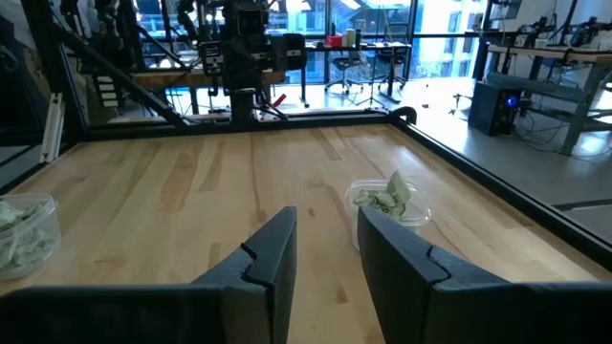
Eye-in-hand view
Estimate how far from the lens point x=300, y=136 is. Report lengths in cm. Around 70.9 cm.
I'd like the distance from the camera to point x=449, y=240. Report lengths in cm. Around 36.2 cm.
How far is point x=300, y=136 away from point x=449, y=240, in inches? Around 16.6 in.
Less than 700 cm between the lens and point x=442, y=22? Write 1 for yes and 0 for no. 1
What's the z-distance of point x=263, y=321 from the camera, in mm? Around 57 mm.
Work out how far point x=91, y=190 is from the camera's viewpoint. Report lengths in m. Around 0.481 m.
